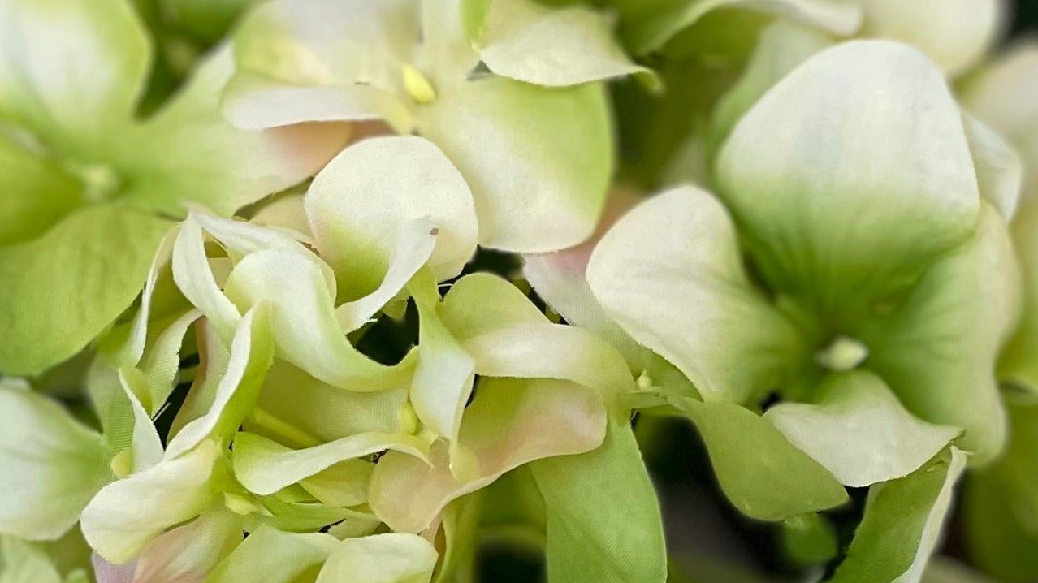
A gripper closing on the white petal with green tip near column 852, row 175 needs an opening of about 30 mm.
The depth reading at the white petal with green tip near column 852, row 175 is 339 mm.
